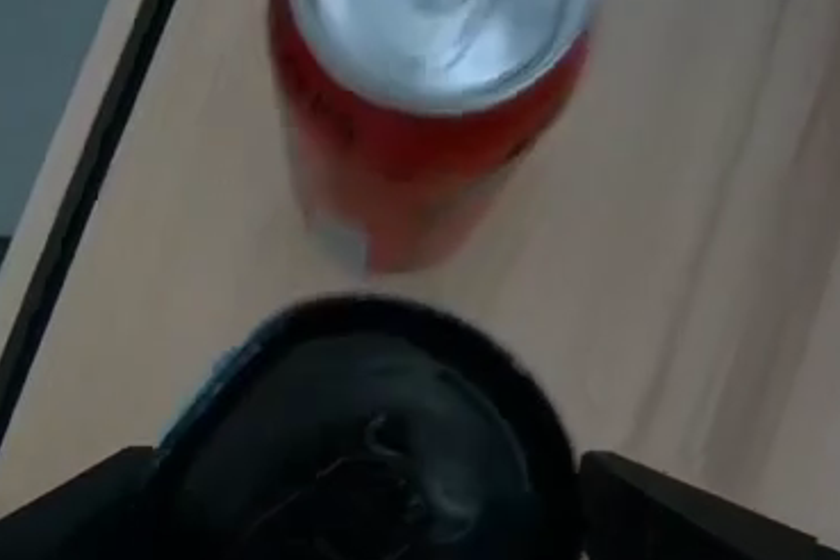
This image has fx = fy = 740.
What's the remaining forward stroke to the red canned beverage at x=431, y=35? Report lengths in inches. 1.6 inches
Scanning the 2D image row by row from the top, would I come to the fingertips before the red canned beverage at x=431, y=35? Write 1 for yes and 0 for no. 0
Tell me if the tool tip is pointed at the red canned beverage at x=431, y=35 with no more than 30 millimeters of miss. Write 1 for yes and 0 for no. 0
